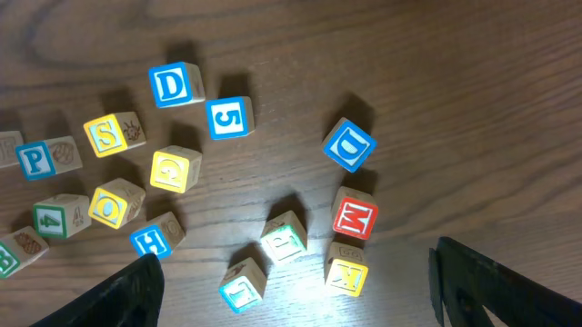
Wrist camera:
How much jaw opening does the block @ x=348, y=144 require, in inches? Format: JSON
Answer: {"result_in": 1.3}
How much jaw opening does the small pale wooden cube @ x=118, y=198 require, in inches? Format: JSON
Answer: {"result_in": 1.6}
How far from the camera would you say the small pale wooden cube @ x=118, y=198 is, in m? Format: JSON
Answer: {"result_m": 0.249}
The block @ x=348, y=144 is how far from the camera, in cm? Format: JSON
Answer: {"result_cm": 22.3}
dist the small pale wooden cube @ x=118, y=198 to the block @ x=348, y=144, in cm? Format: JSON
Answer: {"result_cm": 19.6}
